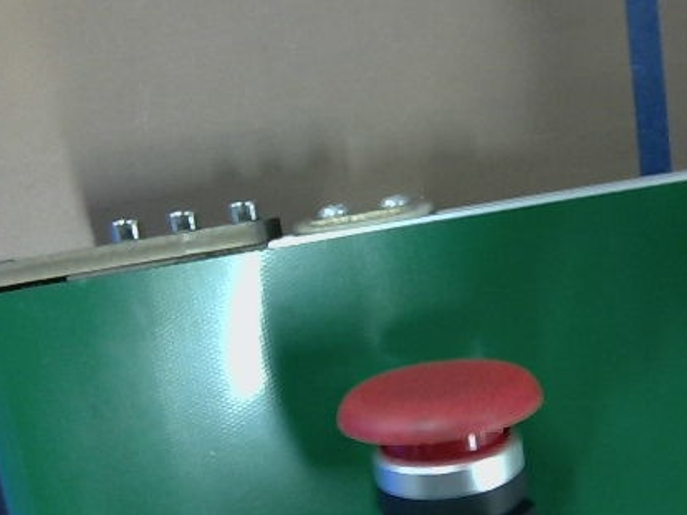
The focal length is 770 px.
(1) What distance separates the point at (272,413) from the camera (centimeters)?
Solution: Approx. 18.6 centimeters
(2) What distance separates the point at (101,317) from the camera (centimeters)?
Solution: Approx. 18.6 centimeters
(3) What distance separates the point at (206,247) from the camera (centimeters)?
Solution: Approx. 18.1 centimeters
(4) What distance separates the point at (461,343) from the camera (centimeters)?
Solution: Approx. 18.1 centimeters
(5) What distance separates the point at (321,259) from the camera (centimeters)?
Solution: Approx. 18.1 centimeters
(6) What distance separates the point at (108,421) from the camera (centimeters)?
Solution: Approx. 19.0 centimeters
